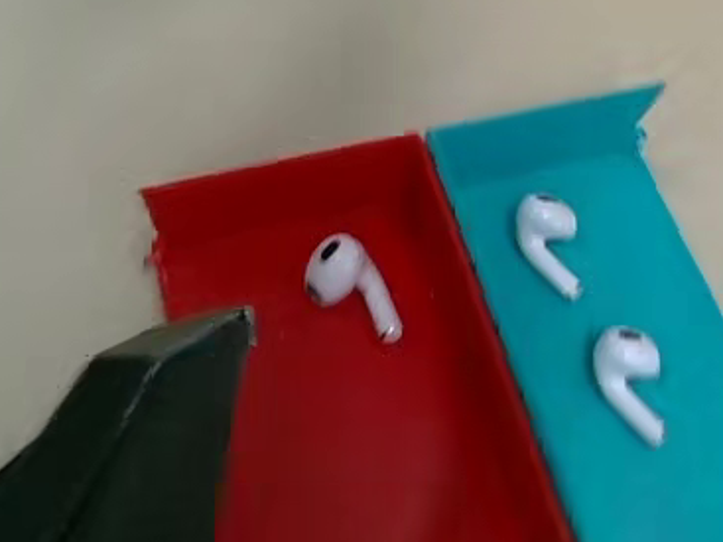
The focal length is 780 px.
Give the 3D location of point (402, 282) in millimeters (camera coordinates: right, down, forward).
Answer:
(13, 3, 230)

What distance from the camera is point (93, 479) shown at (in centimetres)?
6.5

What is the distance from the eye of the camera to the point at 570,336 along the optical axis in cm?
22.6

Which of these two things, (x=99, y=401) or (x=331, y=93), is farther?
(x=331, y=93)

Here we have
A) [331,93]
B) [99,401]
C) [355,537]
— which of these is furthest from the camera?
[331,93]

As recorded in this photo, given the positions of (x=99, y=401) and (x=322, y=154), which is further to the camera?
(x=322, y=154)

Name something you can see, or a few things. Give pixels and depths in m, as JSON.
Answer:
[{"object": "short stem", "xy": [377, 304], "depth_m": 0.221}, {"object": "teal tray", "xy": [684, 462], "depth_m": 0.212}, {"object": "red tray", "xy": [371, 479], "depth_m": 0.207}]

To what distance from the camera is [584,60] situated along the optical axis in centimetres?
27.4

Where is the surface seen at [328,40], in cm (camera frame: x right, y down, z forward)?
(-1.1, -7.9, 27.2)

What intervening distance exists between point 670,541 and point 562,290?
7.5 centimetres

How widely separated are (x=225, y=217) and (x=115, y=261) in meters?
0.04

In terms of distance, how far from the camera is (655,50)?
0.28 metres

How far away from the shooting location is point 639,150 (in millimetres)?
252

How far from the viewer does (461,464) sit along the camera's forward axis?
0.686 ft

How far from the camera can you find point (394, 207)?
0.780 ft

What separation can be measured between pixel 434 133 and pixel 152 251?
8.7cm

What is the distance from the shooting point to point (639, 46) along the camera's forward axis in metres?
0.28

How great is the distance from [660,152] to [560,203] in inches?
2.01
